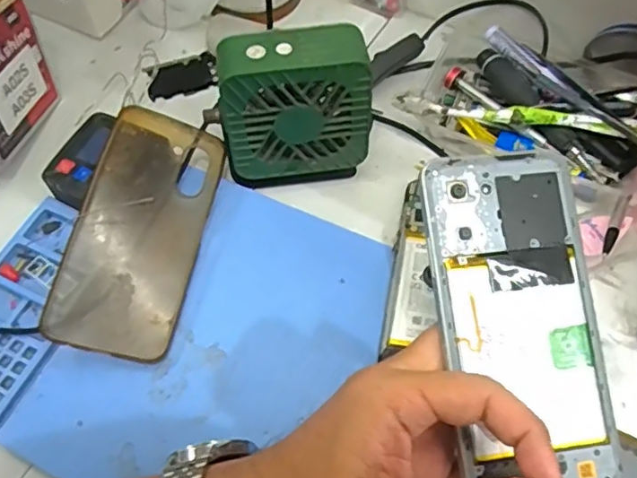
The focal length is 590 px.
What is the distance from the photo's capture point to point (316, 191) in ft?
1.433

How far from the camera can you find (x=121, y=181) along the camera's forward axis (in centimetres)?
39.8

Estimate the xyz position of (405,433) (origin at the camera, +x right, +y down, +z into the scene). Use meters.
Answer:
(0.035, 0.079, 0.239)

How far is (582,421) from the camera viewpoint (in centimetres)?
26.9

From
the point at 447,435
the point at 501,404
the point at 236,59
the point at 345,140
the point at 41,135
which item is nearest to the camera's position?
the point at 501,404

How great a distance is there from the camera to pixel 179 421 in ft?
1.159

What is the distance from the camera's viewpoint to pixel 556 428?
0.871ft

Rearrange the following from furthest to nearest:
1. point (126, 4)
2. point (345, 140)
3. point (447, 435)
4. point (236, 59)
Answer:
1. point (126, 4)
2. point (345, 140)
3. point (236, 59)
4. point (447, 435)

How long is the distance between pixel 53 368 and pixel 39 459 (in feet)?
0.178

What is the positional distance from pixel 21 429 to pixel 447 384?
0.853 feet

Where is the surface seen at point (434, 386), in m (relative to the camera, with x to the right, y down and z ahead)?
(0.048, 0.061, 0.243)

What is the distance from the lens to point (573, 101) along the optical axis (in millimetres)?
418

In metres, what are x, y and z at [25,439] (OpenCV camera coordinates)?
(-0.173, 0.119, 0.348)

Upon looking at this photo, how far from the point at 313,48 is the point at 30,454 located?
0.295 meters

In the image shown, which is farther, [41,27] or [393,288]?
[41,27]

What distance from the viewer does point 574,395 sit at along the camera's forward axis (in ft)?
0.888

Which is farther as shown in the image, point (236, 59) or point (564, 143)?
point (564, 143)

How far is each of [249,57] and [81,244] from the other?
0.529 feet

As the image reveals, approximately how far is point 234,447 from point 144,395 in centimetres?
9.4

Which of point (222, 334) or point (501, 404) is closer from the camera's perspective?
point (501, 404)

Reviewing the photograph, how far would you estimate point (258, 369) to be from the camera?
36.7cm

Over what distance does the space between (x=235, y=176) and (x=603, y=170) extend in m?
0.267

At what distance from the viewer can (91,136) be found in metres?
0.423
